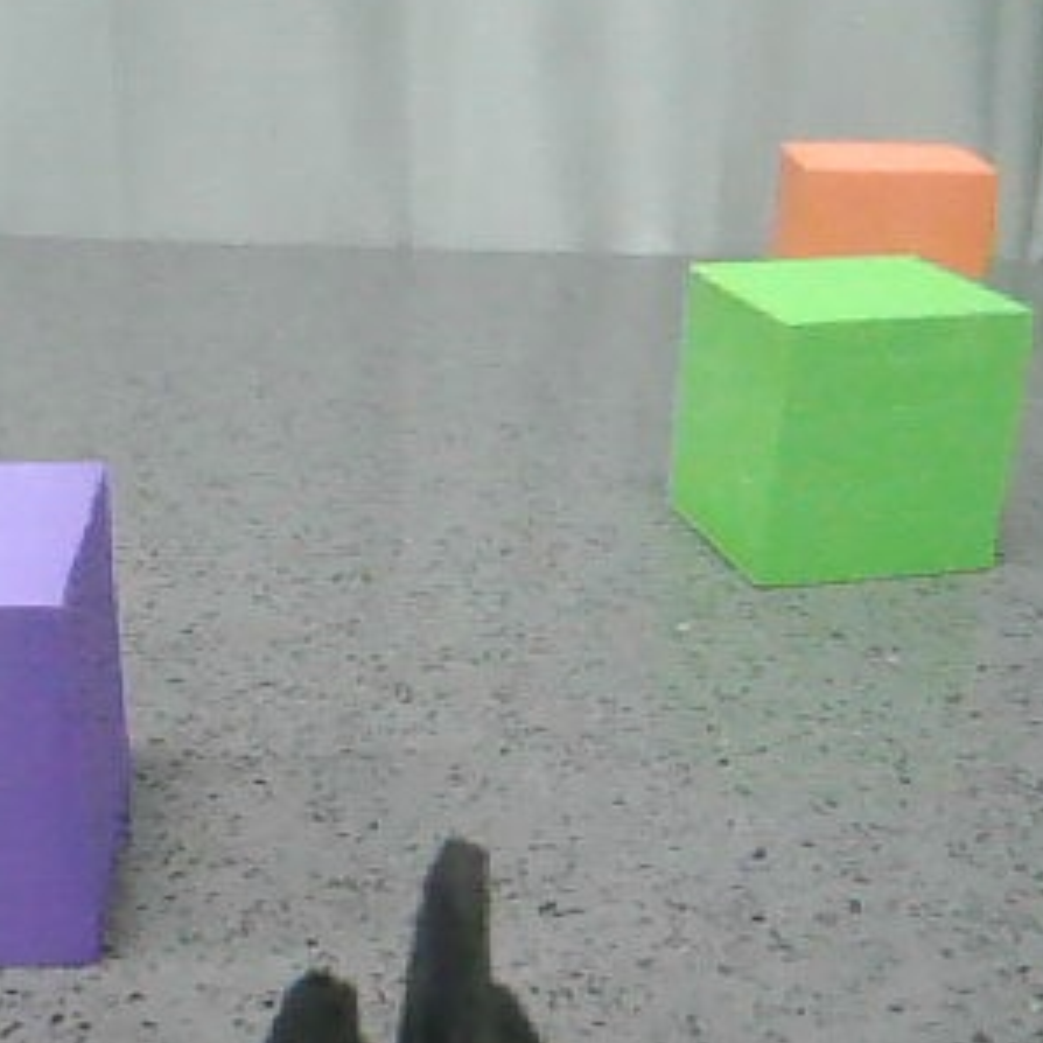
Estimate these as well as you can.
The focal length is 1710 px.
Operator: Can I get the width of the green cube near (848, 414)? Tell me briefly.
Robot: Roughly 3.2 in.
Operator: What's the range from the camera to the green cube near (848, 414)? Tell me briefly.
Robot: Approximately 15.1 in.
